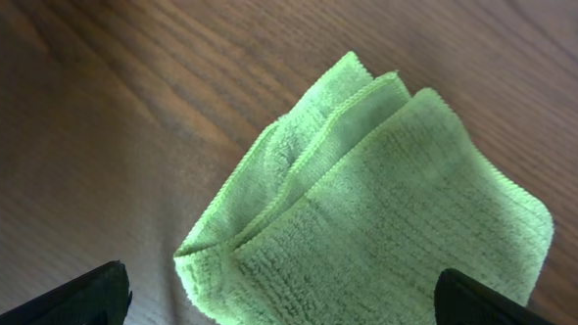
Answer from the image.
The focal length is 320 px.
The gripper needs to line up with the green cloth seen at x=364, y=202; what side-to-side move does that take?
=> 43 mm right.
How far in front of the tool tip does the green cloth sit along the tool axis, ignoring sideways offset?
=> 72 mm.
